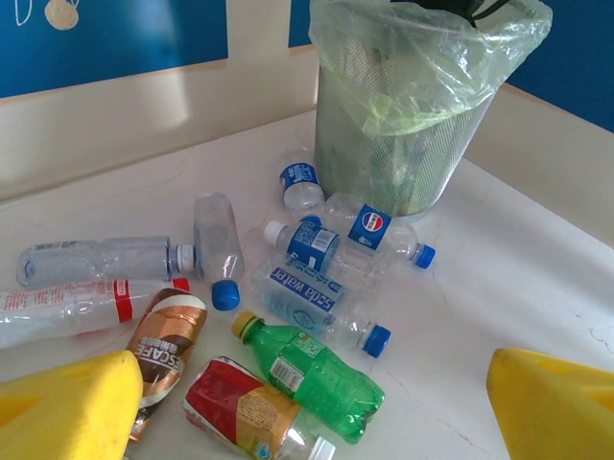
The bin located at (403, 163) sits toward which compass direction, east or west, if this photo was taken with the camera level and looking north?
east

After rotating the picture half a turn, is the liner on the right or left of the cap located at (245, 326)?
left

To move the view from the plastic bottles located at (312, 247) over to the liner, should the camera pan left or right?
right

